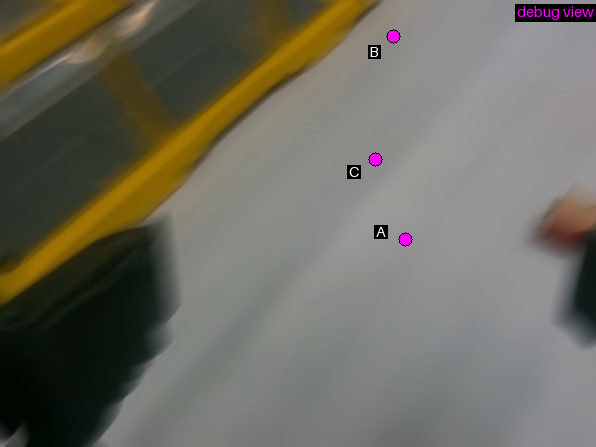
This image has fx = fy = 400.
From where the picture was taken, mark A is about two hundred twenty-two millimetres away.
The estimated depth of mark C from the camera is two hundred sixty-one millimetres.
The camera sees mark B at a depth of three hundred thirty-five millimetres.
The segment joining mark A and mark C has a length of sixty-five millimetres.
